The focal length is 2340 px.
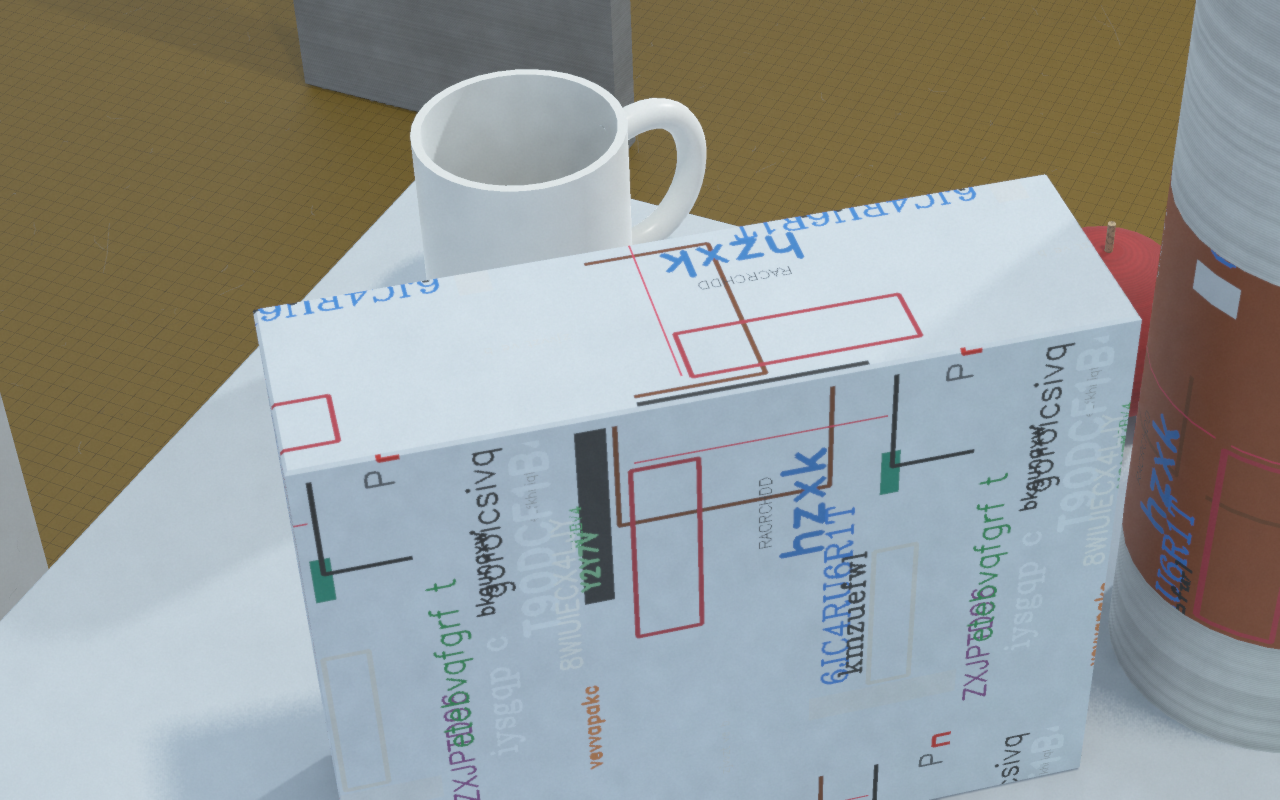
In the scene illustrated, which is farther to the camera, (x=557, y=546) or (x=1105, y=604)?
(x=1105, y=604)

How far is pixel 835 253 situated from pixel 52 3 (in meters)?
2.071

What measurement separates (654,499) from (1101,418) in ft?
0.356

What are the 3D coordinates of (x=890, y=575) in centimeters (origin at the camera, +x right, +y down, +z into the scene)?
(6.1, 4.3, 56.7)

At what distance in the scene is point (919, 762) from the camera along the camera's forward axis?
24.22 inches

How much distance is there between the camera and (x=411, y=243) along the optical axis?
825 millimetres

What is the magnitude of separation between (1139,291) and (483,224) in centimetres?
20.0

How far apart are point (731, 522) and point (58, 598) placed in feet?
0.819

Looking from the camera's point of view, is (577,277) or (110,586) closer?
(577,277)

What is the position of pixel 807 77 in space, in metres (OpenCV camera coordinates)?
(0.166, -0.320, 2.322)

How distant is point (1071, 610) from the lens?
0.591 meters

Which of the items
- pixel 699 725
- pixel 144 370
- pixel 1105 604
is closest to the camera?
pixel 699 725

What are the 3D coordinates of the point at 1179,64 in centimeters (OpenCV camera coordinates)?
(53.5, -33.3, 231.9)

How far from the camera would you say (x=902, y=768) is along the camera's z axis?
2.018 ft

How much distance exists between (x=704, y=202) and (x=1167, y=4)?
1.916 feet

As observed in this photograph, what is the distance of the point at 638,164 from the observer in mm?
2216

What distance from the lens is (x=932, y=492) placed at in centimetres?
55.2

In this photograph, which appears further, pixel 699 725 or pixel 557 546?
pixel 699 725

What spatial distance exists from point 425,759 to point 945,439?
148 mm

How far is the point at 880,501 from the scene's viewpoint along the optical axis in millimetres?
550

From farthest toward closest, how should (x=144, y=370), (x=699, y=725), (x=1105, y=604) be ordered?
(x=144, y=370), (x=1105, y=604), (x=699, y=725)

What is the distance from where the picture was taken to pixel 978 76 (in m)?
2.314

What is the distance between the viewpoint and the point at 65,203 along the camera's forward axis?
2197 millimetres
